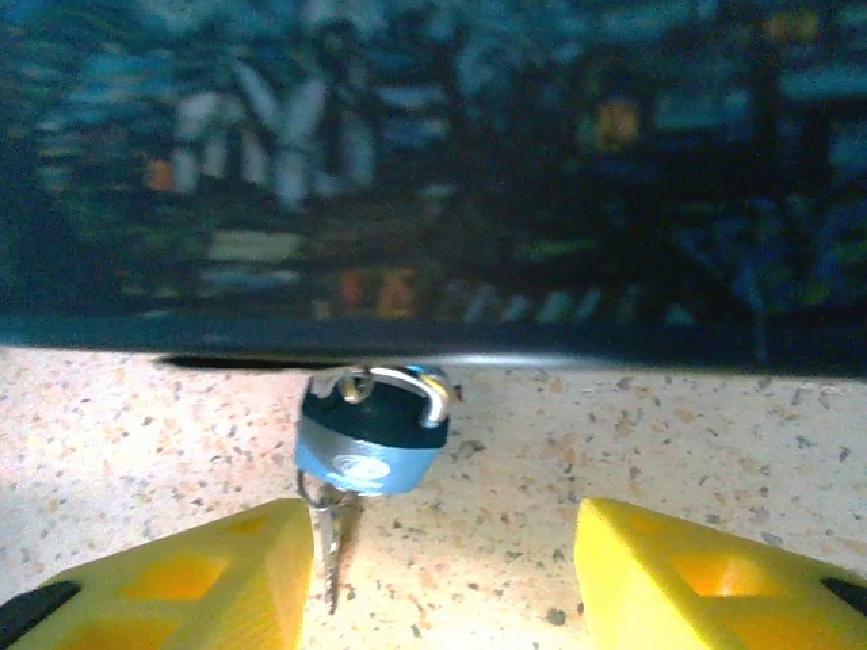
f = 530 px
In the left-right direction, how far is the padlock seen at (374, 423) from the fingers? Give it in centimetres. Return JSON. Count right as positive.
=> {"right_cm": -1.1}
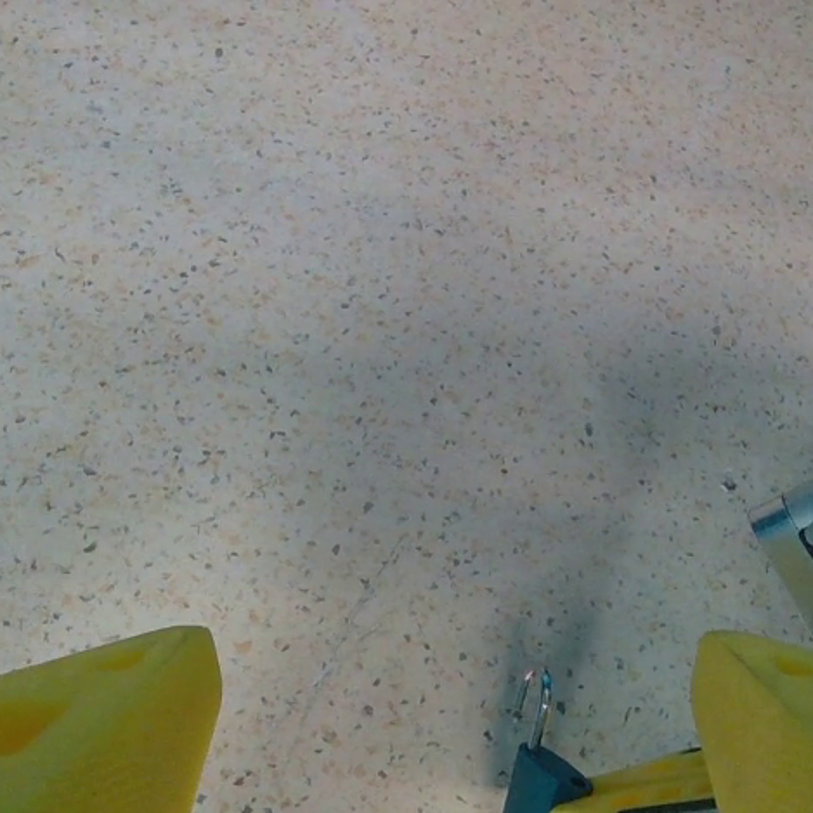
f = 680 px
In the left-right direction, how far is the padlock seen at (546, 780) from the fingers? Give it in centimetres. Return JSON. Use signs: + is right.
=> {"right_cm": 2.7}
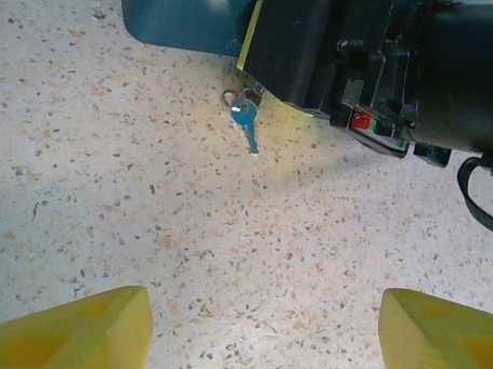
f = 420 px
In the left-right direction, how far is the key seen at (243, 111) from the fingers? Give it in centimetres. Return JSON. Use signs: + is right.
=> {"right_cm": -1.3}
